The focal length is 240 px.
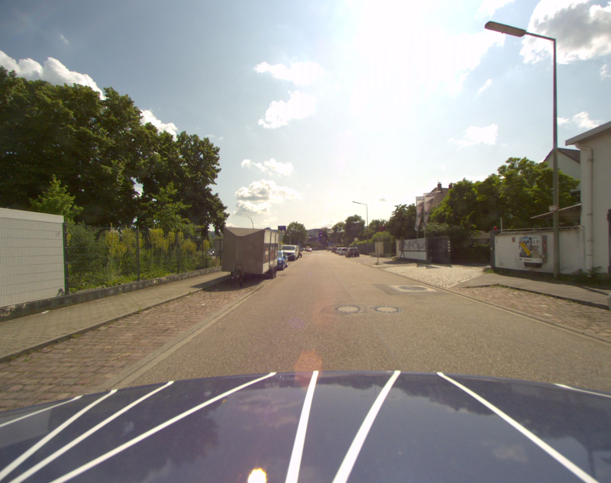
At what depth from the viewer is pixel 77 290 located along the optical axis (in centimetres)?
854

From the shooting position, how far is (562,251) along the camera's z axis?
7.91 metres

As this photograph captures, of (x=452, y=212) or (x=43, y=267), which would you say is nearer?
(x=43, y=267)

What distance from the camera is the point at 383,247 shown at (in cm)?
3263

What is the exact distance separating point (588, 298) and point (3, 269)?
14904 millimetres

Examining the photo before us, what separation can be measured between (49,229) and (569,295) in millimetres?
14898

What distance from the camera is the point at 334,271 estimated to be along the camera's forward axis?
16.5 metres

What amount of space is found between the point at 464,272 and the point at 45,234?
55.5ft

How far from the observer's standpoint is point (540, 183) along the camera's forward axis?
60.0ft

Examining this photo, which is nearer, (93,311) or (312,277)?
(93,311)

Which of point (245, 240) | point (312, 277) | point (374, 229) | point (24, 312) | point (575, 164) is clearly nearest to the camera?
point (24, 312)

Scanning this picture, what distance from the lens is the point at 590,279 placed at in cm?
697

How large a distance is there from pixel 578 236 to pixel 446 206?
594 inches

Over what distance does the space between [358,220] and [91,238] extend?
67644mm

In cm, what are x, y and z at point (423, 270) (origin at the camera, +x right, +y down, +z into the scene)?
(749, 183, 1485)

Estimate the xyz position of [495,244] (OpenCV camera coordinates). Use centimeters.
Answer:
(908, 16, 1105)

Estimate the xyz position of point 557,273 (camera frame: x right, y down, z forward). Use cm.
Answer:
(869, 110, 785)

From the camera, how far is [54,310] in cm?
618

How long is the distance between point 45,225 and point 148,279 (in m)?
4.61

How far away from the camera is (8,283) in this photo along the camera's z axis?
248 inches

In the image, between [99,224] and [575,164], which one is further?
[575,164]

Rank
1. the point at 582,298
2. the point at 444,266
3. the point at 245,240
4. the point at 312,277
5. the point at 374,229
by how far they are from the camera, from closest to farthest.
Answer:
1. the point at 582,298
2. the point at 245,240
3. the point at 312,277
4. the point at 444,266
5. the point at 374,229

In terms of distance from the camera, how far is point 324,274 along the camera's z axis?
579 inches
